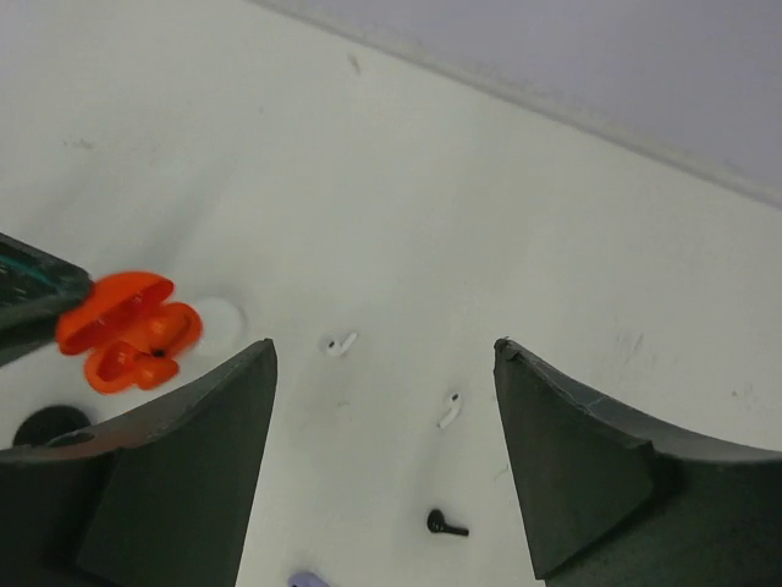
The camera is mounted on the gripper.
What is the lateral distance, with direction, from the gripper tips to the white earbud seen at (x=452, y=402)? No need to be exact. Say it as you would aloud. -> Five centimetres right.
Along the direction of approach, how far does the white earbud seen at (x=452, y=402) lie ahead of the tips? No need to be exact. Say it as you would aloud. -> Ten centimetres.
